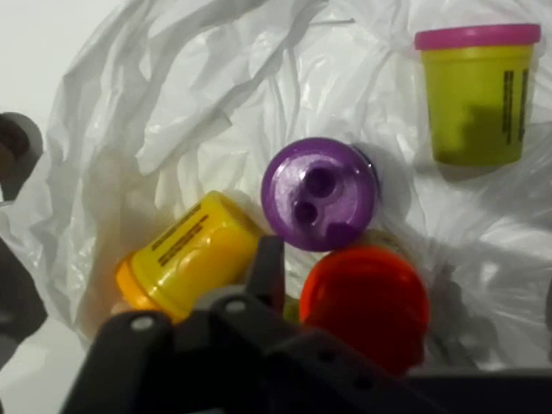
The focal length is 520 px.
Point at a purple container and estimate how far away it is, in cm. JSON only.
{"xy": [320, 187], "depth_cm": 19.9}
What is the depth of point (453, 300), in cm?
24.7
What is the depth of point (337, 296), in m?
0.191
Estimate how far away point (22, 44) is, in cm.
27.2
